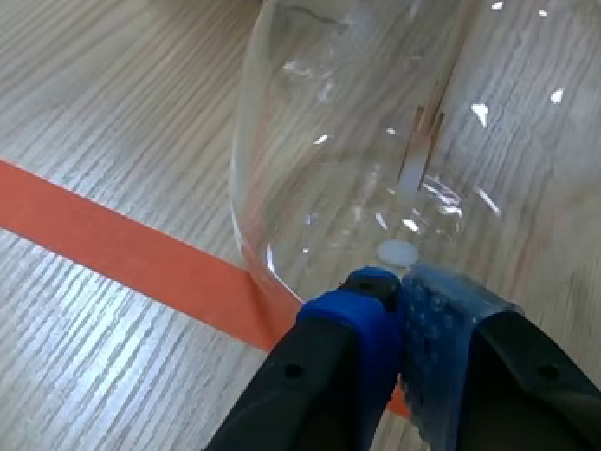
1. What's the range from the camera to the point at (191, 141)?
I'd say 0.221 metres.
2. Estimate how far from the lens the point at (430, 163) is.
The point at (430, 163) sits about 0.143 metres away.
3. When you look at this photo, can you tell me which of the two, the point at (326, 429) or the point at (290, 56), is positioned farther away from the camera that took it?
Probably the point at (290, 56).
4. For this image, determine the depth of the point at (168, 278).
Somewhere near 0.191 metres.
